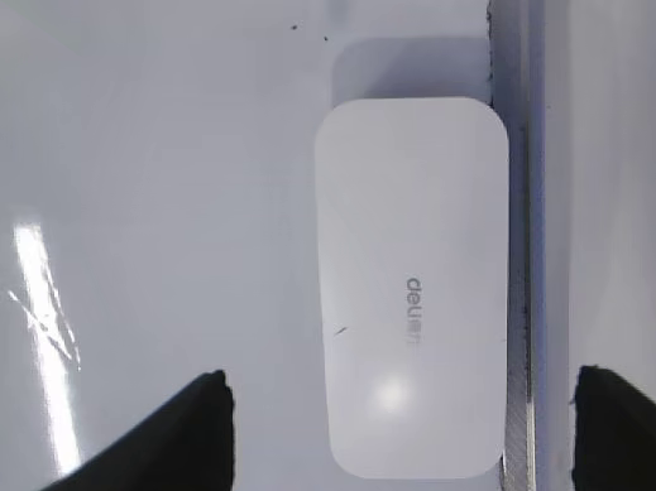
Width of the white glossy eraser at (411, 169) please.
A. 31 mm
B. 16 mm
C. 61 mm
C
